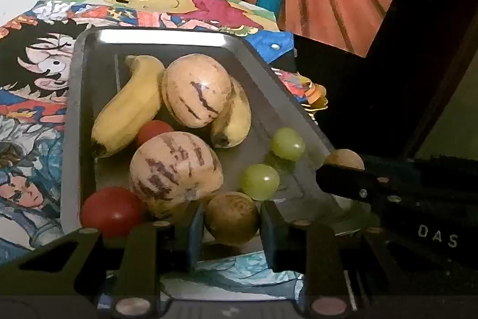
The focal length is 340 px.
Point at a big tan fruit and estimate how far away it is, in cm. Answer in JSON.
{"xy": [176, 168], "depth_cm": 16.1}
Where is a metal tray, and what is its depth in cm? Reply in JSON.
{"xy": [98, 71], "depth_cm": 29.9}
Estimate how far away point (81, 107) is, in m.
0.23
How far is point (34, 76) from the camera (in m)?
0.27
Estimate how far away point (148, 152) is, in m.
0.17
